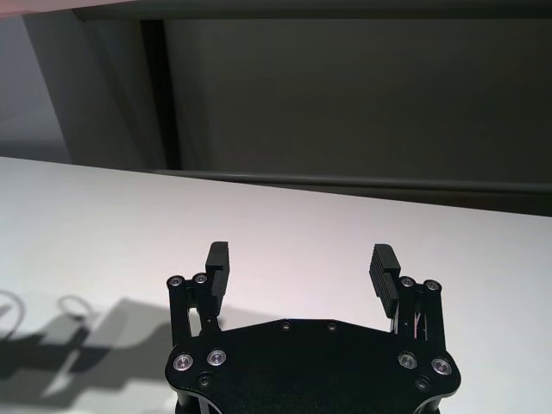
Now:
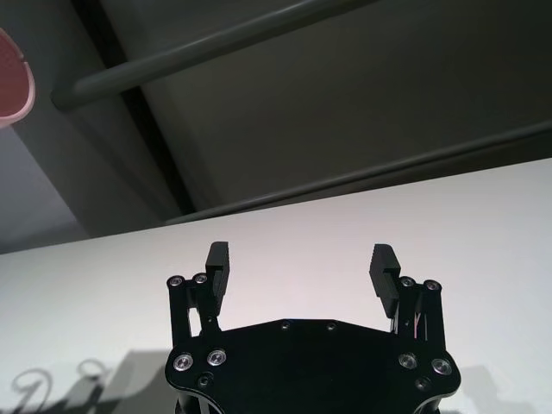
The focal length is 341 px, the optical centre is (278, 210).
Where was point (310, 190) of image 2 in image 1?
[311, 181]
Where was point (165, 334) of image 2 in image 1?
[165, 289]
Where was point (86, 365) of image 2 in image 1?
[69, 301]
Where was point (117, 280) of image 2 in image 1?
[109, 218]
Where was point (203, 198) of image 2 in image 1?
[194, 157]
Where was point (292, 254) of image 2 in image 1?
[312, 241]
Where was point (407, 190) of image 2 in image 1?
[432, 210]
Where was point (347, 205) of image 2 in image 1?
[370, 208]
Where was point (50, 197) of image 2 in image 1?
[41, 107]
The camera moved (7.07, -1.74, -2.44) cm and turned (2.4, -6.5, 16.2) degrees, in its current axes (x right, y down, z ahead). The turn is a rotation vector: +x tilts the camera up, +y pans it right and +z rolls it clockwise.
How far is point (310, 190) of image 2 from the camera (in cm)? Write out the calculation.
Match in image 1: (311, 181)
Lens distortion: small
Without the rotation = (311, 181) rotated by (-2.4, 6.5, -16.2) degrees = (342, 181)
Disparity in x = 342 - 310 = 32 px
Pixels from centre = 342 - 278 = 64 px
Depth = (focal length · move right - pixels from centre · move ahead) / disparity = (341 · 7.07 - 64 · (-2.44)) / 32 = (2410.87 - (-156.16)) / 32 = 2567.03 / 32 = 80.2 cm
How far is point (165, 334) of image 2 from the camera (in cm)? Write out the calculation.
Match in image 1: (165, 289)
Lens distortion: small
Without the rotation = (165, 289) rotated by (-2.4, 6.5, -16.2) degrees = (233, 324)
Disparity in x = 233 - 165 = 68 px
Pixels from centre = 233 - 278 = -45 px
Depth = (focal length · move right - pixels from centre · move ahead) / disparity = (341 · 7.07 - (-45) · (-2.44)) / 68 = (2410.87 - 109.8) / 68 = 2301.07 / 68 = 33.8 cm
